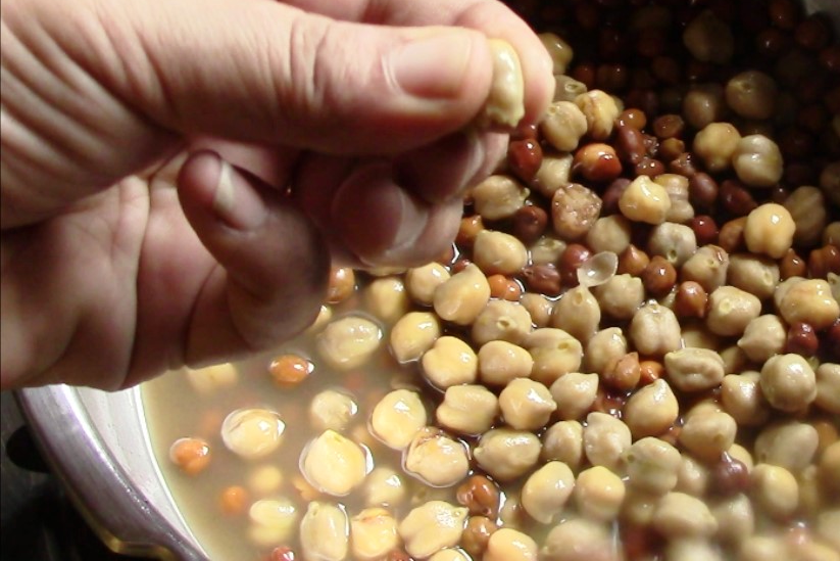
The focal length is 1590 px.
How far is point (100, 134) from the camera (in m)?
0.212
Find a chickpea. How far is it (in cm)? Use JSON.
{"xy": [333, 464], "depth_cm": 30.1}
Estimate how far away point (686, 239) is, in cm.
33.2
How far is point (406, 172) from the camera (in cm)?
23.5
